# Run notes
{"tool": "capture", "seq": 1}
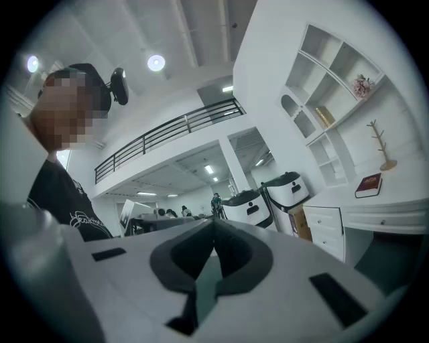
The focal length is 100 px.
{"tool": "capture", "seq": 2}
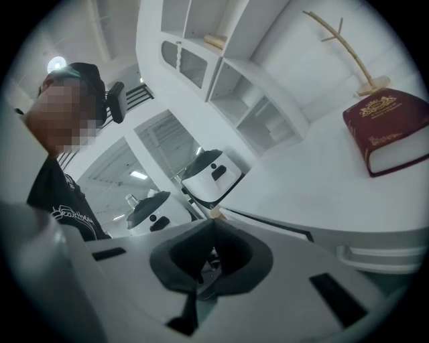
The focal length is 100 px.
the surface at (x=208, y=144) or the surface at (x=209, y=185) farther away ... The surface at (x=208, y=144)
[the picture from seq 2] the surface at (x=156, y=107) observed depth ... 5.4 ft
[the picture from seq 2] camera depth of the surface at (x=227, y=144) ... 3.7 ft
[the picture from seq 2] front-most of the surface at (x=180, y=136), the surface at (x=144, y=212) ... The surface at (x=144, y=212)
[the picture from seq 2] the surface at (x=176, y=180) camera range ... 16.9 ft
